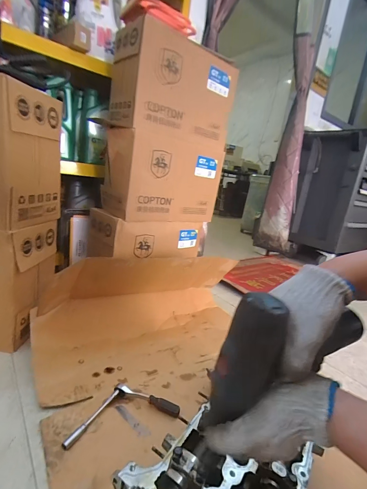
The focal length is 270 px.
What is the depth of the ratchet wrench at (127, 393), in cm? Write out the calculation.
Opposite edges: (61, 444), (179, 409)
Physical size across the line of sight ≈ 26.0 cm
Size in pixels = sqrt((179 - 61)^2 + (444 - 409)^2) = 123 px
Distance = focal length * physical size / size in pixels = 270 * 26.0 / 123 = 57.1 cm
